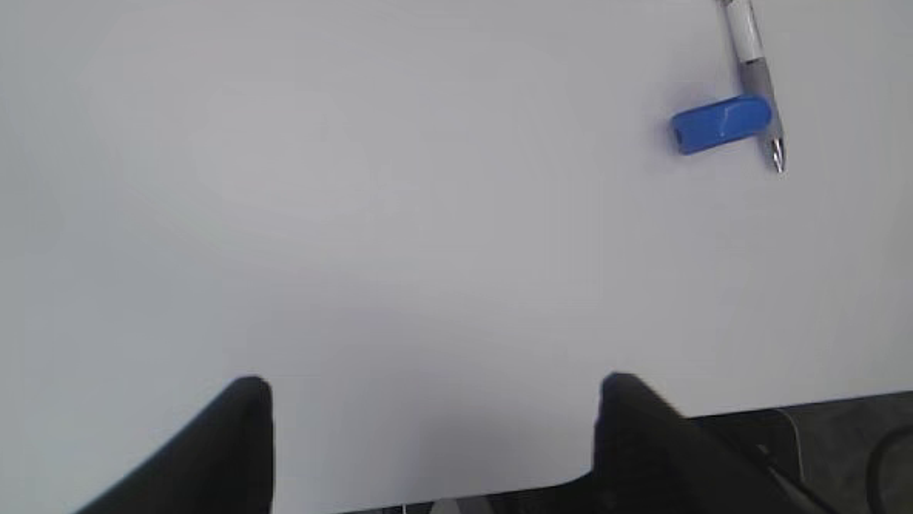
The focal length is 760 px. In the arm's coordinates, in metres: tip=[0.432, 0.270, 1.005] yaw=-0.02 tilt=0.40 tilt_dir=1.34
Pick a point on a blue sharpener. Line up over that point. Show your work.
Blue sharpener: at (705, 127)
Going straight down, the gripper lands at: (381, 307)
Gap right in the image ≈ 0.144 m
Gap up in the image ≈ 0.083 m
Image right, in the arm's axes = (cos(yaw), sin(yaw)) = (cos(-0.02), sin(-0.02)) = (1.000, -0.020)
Image up, in the arm's axes = (-sin(yaw), cos(yaw)) = (0.020, 1.000)
Move = gap right × image right + gap up × image up = 0.144 × (1.000, -0.020) + 0.083 × (0.020, 1.000) = (0.146, 0.080) m
New position = tip + move = (0.432, 0.270) + (0.146, 0.080) = (0.578, 0.350) m
Distance to move = √(0.146² + 0.080²) = 0.166 m
Lined up already (within 0.02 m)? 0.166 ≥ 0.02, so no
